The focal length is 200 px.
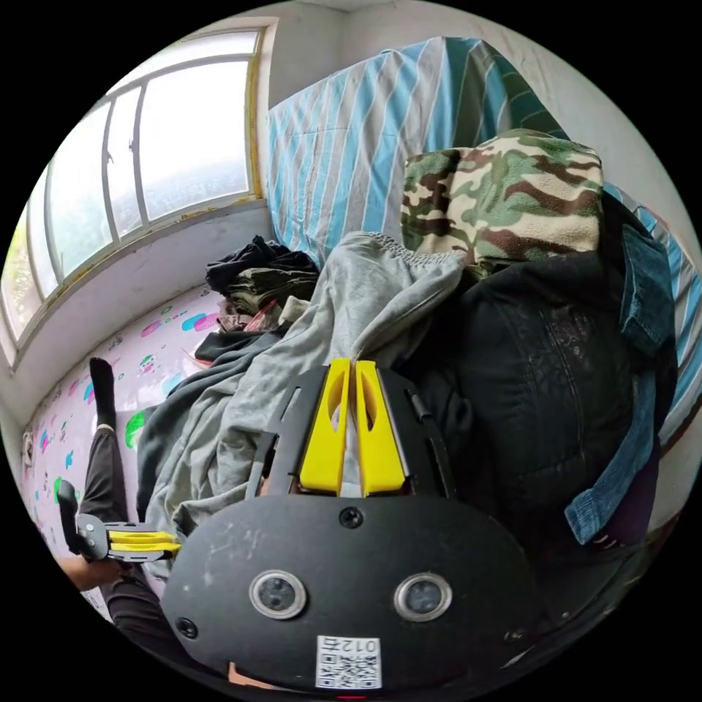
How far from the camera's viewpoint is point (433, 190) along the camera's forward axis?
0.885ft

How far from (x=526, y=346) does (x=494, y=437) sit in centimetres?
7.6

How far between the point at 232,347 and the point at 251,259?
1.158 ft

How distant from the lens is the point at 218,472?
0.663ft

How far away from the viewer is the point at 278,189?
28.11 inches

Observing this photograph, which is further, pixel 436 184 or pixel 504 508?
pixel 436 184

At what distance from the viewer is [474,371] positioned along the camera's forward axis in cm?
16.3

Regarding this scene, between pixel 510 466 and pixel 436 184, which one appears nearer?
pixel 510 466

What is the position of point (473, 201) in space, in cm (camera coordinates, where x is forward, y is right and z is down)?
(21.8, 18.3, -22.9)

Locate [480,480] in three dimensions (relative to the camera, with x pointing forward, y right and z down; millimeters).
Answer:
(121, 99, 93)

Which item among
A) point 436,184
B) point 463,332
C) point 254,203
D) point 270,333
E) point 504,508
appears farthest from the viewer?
point 254,203

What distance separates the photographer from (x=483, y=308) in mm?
173

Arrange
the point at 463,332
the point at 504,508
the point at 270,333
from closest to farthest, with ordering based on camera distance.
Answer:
the point at 504,508, the point at 463,332, the point at 270,333

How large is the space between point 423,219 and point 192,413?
0.51 metres

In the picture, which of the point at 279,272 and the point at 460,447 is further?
the point at 279,272

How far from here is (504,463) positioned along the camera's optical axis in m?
0.11

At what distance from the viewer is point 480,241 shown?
20.3 centimetres

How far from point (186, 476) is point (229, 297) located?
636mm

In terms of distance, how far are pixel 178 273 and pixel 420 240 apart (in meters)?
1.19

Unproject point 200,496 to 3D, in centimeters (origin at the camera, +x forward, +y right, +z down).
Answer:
(18.6, -19.0, 17.7)

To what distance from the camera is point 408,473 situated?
0.06m

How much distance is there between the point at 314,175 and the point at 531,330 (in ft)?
2.41

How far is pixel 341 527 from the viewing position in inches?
1.62
